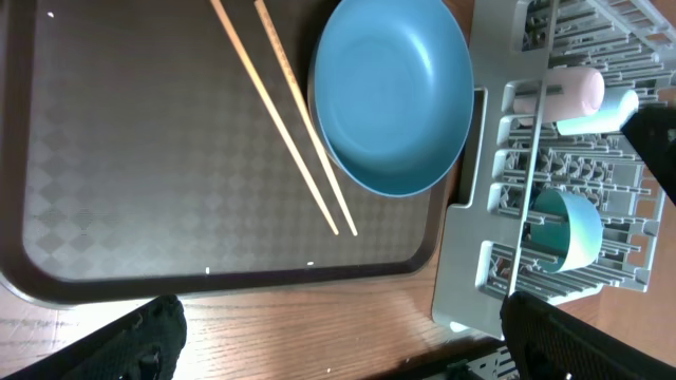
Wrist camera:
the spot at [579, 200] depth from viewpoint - 45.5 cm
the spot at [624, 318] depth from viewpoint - 75.7 cm
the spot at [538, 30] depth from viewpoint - 38.2 cm
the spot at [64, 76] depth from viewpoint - 22.7 cm
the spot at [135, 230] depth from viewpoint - 26.2 cm
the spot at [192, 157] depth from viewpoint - 27.7 cm
